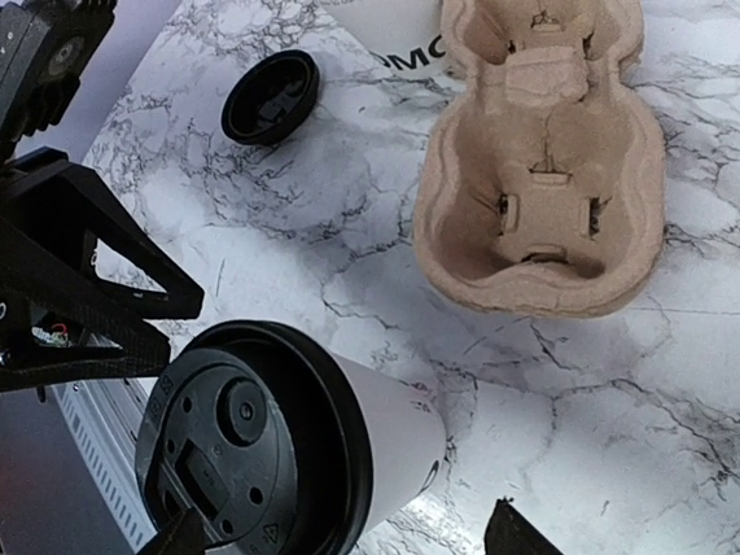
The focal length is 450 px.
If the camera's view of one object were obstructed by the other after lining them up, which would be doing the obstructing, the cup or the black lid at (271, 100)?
The cup.
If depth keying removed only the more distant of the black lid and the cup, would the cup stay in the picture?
Yes.
